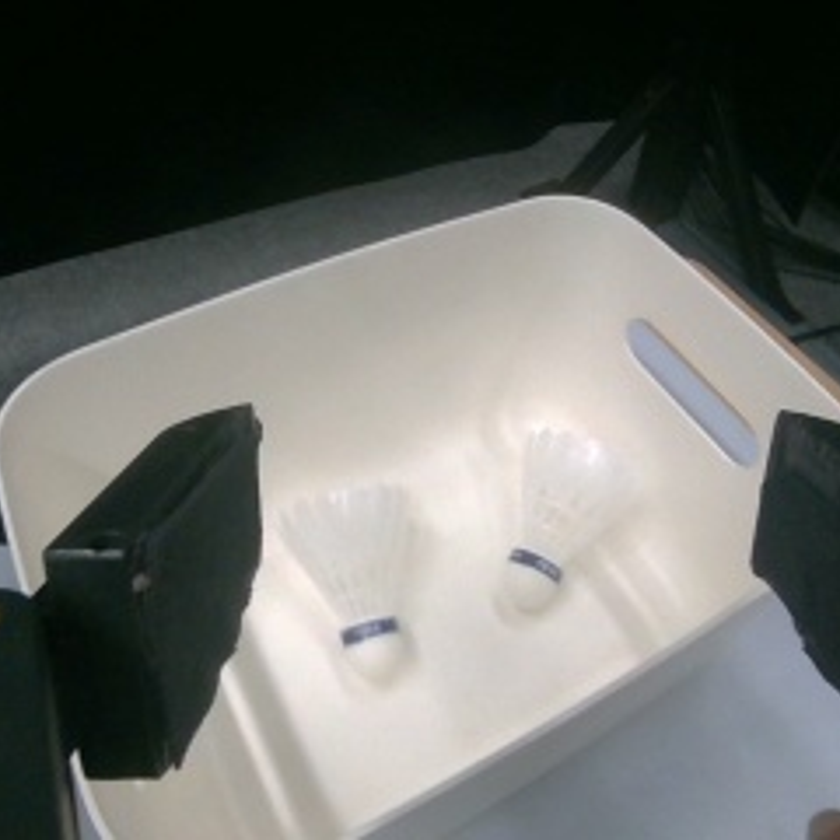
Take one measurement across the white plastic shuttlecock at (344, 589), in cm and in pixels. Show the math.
True size ~ 8.1 cm
Edges: (344, 491), (344, 649)
Size in pixels = 649 - 491 = 158 px
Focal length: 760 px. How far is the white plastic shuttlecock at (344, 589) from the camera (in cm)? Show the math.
Distance from the camera = focal length * true size / size in pixels = 760 * 8.1 / 158 = 39.0 cm
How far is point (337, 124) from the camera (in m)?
1.28
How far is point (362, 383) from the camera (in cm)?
35.4
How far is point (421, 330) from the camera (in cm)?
35.0
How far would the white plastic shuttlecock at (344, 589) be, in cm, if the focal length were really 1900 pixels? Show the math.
Distance from the camera = focal length * true size / size in pixels = 1900 * 8.1 / 158 = 97.4 cm
